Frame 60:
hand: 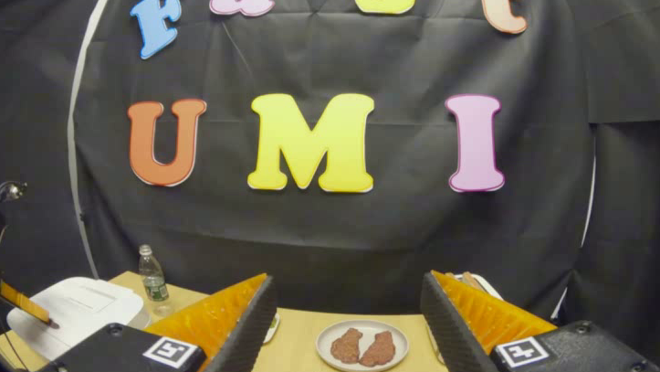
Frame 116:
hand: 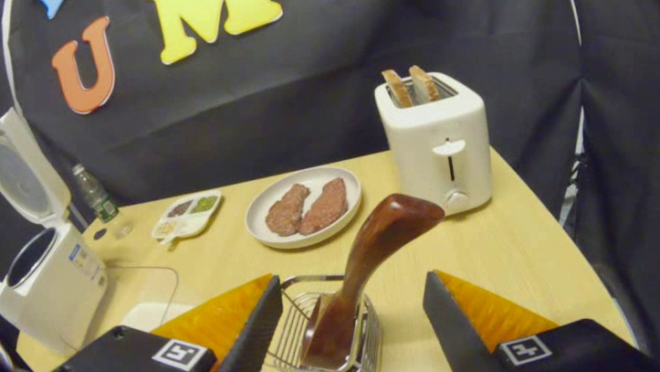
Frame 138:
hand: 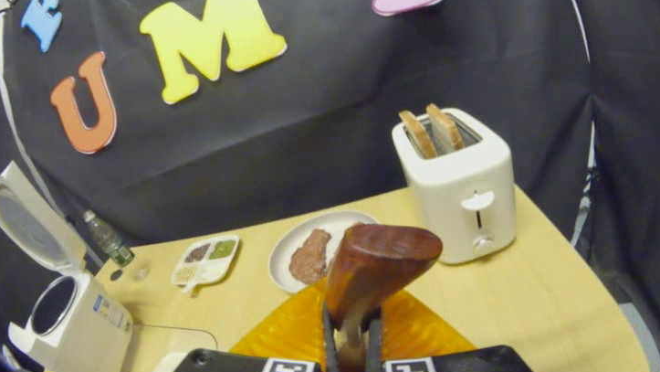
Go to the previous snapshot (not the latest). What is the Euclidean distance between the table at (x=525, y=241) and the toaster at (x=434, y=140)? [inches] about 7.1 inches
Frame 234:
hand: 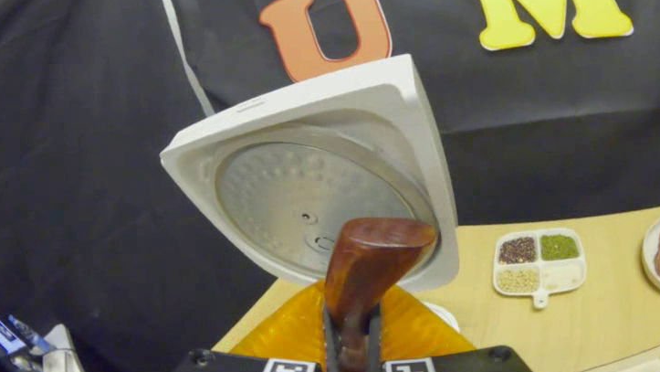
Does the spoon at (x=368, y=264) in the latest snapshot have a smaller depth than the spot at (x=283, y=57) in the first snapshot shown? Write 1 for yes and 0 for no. 1
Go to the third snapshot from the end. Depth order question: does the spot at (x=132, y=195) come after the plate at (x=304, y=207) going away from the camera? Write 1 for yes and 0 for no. 1
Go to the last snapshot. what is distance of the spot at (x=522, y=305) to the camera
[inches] about 13.4 inches
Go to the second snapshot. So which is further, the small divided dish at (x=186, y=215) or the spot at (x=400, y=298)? the small divided dish at (x=186, y=215)
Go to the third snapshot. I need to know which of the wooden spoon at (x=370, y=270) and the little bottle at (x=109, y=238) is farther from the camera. the little bottle
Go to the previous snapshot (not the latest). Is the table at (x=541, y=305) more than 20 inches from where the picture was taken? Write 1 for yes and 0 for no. 0
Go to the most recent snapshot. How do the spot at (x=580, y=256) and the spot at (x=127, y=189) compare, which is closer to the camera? the spot at (x=580, y=256)
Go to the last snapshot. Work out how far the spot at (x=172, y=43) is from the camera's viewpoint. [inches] about 26.0 inches
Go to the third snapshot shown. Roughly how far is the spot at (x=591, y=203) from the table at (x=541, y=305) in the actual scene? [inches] about 29.5 inches
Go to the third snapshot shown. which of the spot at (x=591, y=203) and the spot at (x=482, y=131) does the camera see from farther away the spot at (x=591, y=203)
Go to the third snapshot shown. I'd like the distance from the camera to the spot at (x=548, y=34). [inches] about 18.3 inches
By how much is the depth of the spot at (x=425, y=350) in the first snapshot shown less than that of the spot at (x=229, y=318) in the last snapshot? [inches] 17.4 inches
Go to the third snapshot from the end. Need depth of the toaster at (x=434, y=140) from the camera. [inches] about 12.1 inches
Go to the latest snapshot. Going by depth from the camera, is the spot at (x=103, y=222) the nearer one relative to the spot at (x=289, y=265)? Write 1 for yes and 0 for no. 0
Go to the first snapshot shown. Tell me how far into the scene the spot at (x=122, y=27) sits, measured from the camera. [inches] about 29.7 inches
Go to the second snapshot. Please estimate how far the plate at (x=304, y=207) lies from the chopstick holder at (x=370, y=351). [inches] about 13.0 inches
